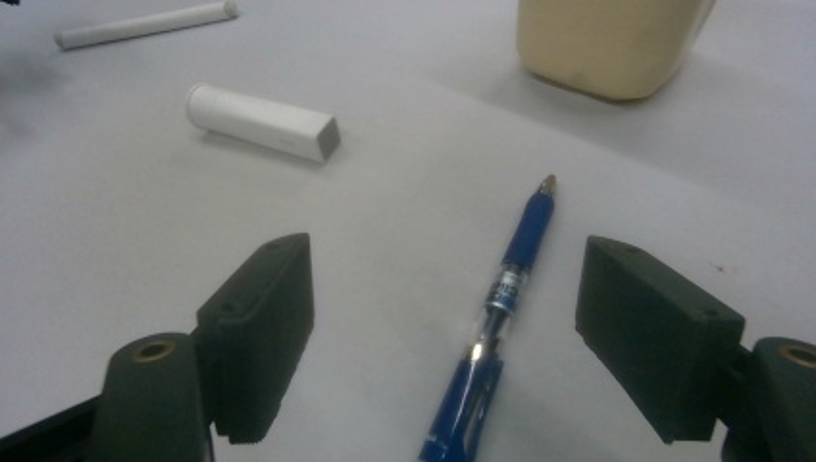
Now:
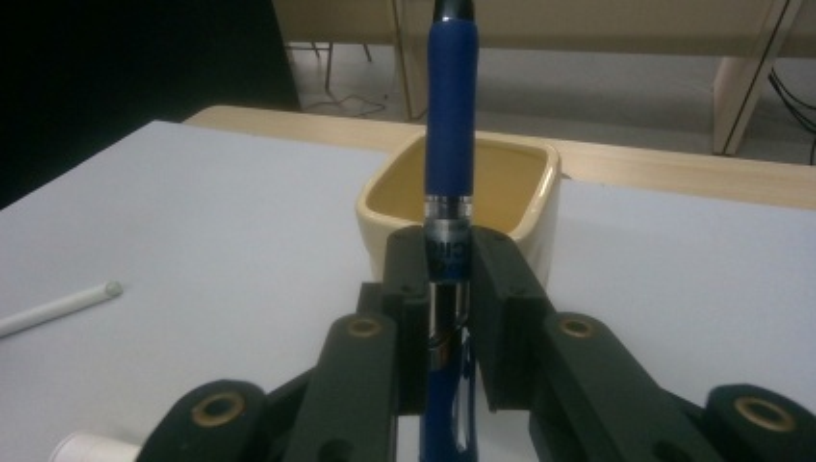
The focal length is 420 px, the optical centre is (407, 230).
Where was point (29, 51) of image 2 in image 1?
out of view
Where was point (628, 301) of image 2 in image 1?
[792, 64]
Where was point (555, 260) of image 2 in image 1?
[706, 27]
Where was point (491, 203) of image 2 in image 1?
out of view
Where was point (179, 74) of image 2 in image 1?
out of view
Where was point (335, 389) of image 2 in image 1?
on the gripper
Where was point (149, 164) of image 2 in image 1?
out of view
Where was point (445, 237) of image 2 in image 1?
moved
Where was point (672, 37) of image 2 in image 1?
out of view
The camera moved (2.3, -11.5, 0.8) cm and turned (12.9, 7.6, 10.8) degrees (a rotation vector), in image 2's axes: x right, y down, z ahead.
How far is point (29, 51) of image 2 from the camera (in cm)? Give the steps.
In image 1: out of view, so can't triangulate
Depth by eye: about 79.1 cm
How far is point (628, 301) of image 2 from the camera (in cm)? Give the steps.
In image 1: (792, 64)
Lens distortion: small
With the camera's turn undone = (792, 64) rotated by (-12.9, -7.6, -10.8) degrees = (656, 124)
Disparity in y = 124 - 301 = -177 px
Pixels from centre = 124 - 230 = -106 px
Depth = (focal length * move down - pixels from centre * move ahead) / disparity = (420 * (-11.5) - (-106) * 0.8) / (-177) = (-4830 - (-84.8)) / (-177) = -4745.2 / (-177) = 26.8 cm
